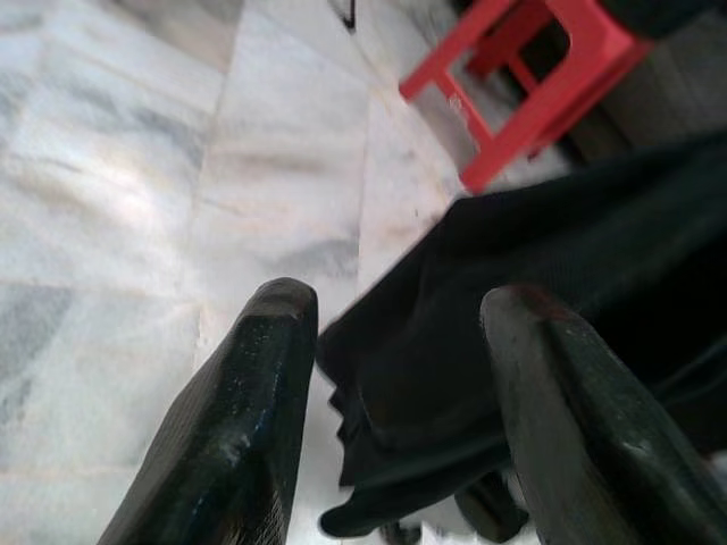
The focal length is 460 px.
Operator: From where the camera is, is point 294,267 the more distant one compared to point 636,64? Return a boolean.
Robot: False
Operator: distance from camera to point 262,372? Answer in a sentence.
Robot: From the viewpoint of this photo, point 262,372 is 6.2 centimeters away.
Operator: What's the range from the camera to point 543,359? Answer in a sentence.
Robot: The distance between the lens and point 543,359 is 7.0 centimeters.
